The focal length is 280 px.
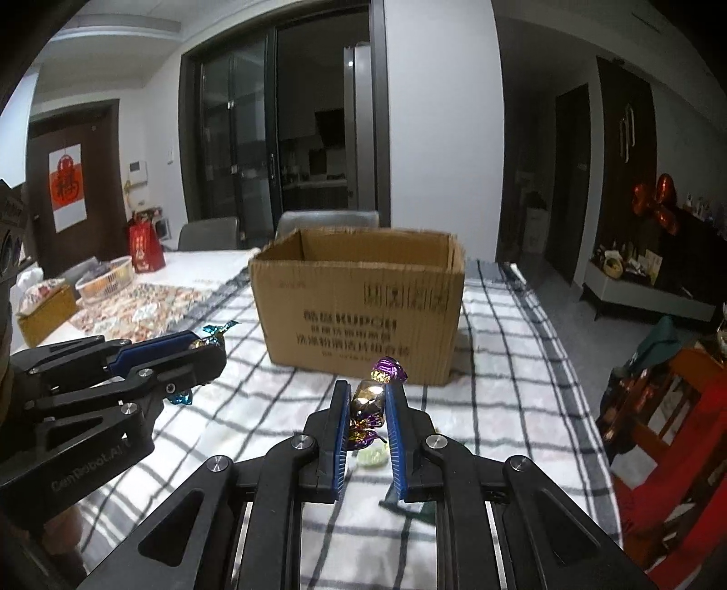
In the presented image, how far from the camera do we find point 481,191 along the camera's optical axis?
1.256 meters

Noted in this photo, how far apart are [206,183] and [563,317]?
289.4cm

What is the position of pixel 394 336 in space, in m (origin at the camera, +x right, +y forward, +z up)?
(0.028, 0.291, -0.025)

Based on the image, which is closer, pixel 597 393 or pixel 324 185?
pixel 597 393

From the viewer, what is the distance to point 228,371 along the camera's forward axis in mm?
350

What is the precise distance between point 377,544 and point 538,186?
3792 millimetres

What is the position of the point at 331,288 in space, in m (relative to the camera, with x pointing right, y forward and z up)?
(-0.036, 0.278, 0.024)

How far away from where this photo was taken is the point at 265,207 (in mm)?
1720

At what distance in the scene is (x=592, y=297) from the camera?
186.1 cm

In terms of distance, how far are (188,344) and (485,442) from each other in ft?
0.897

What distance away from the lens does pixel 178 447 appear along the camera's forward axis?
23.4 cm

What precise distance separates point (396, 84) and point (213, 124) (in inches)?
52.14

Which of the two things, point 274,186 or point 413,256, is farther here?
point 274,186

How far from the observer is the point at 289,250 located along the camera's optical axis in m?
0.383

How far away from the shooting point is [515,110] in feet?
8.024

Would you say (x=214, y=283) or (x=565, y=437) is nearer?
(x=565, y=437)

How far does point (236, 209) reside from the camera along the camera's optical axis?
1763 millimetres

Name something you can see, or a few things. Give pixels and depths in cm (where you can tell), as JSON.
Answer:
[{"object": "red chair", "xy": [689, 367]}, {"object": "basket", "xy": [107, 284]}, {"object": "purple-ended foil candy", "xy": [369, 398], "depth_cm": 11.8}, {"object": "pale green sweet", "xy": [371, 456], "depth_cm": 23.4}]
